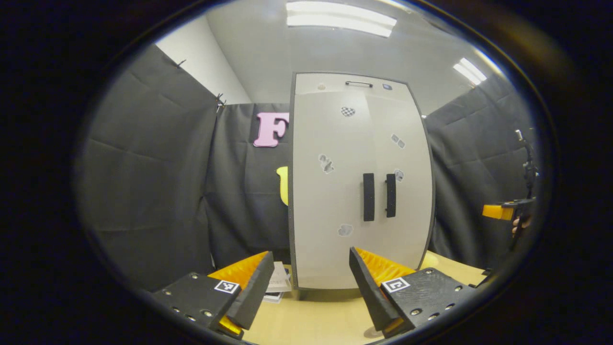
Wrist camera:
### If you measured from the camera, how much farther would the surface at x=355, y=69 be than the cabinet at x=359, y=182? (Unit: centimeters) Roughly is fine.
126

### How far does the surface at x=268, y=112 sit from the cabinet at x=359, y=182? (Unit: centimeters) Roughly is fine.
105

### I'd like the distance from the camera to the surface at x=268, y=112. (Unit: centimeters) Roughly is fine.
116

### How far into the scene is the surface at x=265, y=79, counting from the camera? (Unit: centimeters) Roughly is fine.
211

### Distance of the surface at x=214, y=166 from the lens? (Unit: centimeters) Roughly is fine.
96

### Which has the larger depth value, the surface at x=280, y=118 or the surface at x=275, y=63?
surface at x=275, y=63

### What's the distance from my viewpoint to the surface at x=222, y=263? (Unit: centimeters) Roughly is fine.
79

